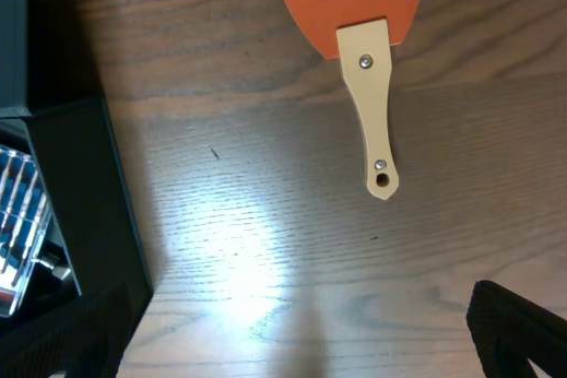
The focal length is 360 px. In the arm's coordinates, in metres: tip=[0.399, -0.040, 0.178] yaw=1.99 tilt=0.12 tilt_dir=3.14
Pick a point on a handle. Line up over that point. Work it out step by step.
Handle: at (362, 38)
Spot straight below the gripper: (287, 147)
Gap right in the image ≈ 0.050 m
Gap up in the image ≈ 0.077 m
Image right, in the arm's axes = (cos(yaw), sin(yaw)) = (cos(1.99), sin(1.99)) = (-0.407, 0.913)
Image up, in the arm's axes = (-sin(yaw), cos(yaw)) = (-0.913, -0.407)
Move = gap right × image right + gap up × image up = 0.050 × (-0.407, 0.913) + 0.077 × (-0.913, -0.407) = (-0.091, 0.014) m
New position = tip + move = (0.399, -0.040) + (-0.091, 0.014) = (0.308, -0.026) m
Length of the move = √((-0.091)² + 0.014²) = 0.092 m
Lined up before moving (within 0.02 m)? 0.092 ≥ 0.02, so no
